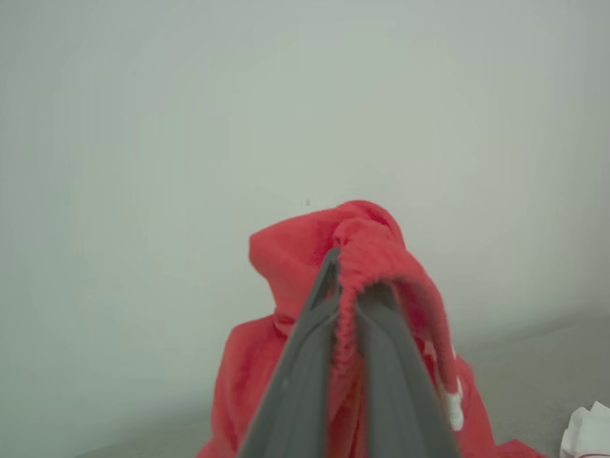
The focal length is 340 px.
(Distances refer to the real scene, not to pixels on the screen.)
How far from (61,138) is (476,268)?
67.8cm

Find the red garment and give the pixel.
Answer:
[309, 252]

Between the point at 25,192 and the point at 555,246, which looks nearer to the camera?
the point at 25,192

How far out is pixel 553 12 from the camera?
0.486 m

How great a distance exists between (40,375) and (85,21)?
1.700 feet

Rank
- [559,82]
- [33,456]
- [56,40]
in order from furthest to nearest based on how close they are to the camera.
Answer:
[33,456]
[559,82]
[56,40]

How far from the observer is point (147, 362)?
1.887 feet

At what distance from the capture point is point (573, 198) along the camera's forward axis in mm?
590

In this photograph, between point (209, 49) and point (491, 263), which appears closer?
point (209, 49)

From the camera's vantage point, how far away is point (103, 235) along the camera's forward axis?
0.506 m

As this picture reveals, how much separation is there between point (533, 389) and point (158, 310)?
574mm

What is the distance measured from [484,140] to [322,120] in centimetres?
27.2

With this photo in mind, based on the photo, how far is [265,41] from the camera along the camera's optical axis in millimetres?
461

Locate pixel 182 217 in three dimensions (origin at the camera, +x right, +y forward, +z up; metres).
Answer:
(-0.175, 0.513, 0.016)

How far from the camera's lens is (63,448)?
608 millimetres

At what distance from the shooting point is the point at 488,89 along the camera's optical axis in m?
0.511

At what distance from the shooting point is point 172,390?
0.599 meters

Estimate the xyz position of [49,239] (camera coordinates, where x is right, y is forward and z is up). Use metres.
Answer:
(-0.350, 0.498, -0.015)
